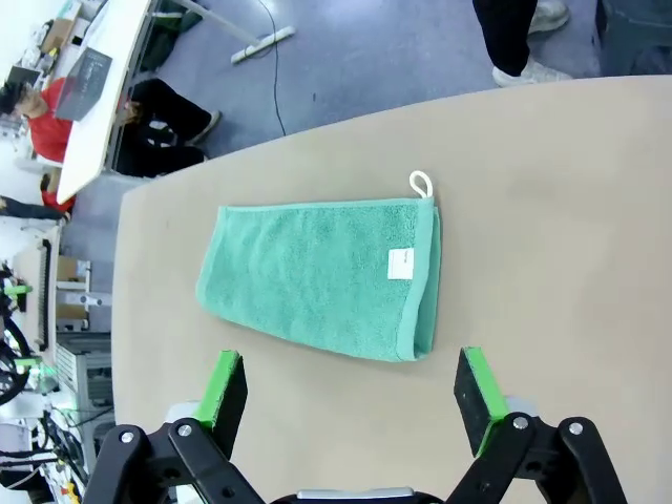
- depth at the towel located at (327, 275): 0.44m
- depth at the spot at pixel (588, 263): 0.29m
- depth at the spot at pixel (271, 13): 2.02m
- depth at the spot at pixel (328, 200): 0.46m
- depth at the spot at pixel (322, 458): 0.43m
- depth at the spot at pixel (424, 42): 1.40m
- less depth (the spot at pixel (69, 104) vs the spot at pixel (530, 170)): the spot at pixel (530, 170)
